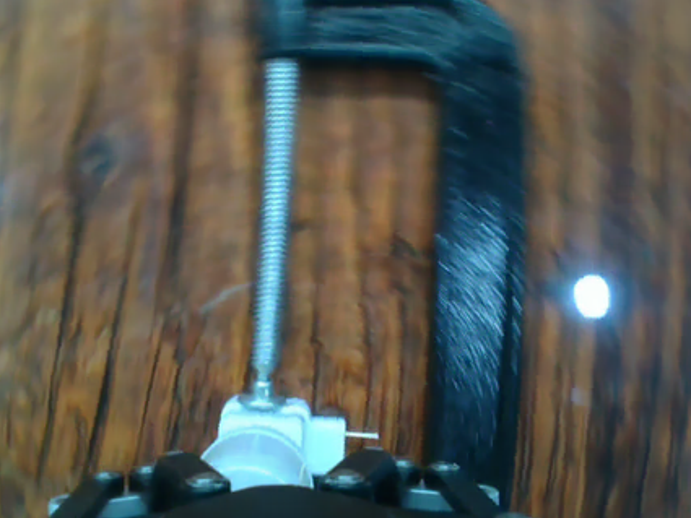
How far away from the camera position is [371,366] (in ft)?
1.26

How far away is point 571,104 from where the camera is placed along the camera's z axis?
1.271 feet

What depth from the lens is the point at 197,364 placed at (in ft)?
1.25

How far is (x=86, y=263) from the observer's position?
15.00 inches

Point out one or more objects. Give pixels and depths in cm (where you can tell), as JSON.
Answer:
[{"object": "black C-clamp", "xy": [478, 231], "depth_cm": 37.3}, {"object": "small white socket", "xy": [288, 423]}, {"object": "wooden worktop", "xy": [8, 265], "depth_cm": 38.0}]

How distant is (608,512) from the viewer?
38.6 cm

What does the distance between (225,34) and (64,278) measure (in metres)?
0.15

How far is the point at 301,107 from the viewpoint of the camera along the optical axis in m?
0.38

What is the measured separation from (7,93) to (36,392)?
160mm

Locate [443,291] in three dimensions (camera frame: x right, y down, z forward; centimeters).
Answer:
(4.9, 1.6, 37.3)

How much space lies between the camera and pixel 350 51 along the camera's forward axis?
36.9 cm

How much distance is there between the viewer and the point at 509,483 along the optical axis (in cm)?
37.3

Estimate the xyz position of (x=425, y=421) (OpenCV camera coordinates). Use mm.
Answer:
(40, 82, 377)

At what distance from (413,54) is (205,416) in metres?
0.21

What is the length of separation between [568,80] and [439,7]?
77 mm
